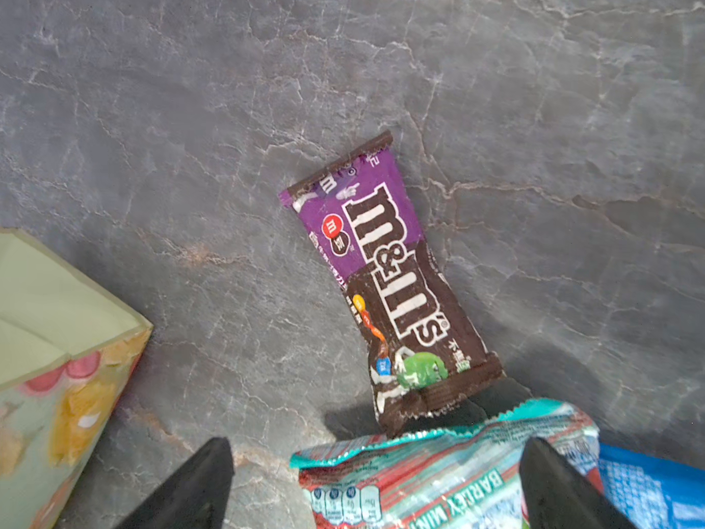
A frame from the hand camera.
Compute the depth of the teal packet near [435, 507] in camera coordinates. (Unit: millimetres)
roughly 131 millimetres
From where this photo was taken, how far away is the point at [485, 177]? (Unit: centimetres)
roughly 16.0 centimetres
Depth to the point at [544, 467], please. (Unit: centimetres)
roughly 7.9 centimetres
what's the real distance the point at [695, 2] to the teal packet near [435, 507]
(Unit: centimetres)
roughly 22.1 centimetres
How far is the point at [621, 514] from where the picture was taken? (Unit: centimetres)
roughly 6.3 centimetres
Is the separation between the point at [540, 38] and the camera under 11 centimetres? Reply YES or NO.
NO
